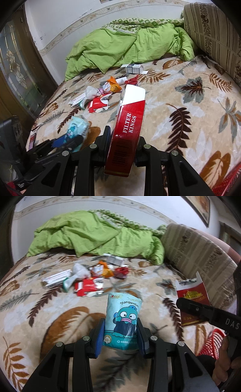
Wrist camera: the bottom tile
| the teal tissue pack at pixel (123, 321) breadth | 0.037 m. |
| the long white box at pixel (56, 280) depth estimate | 0.247 m. |
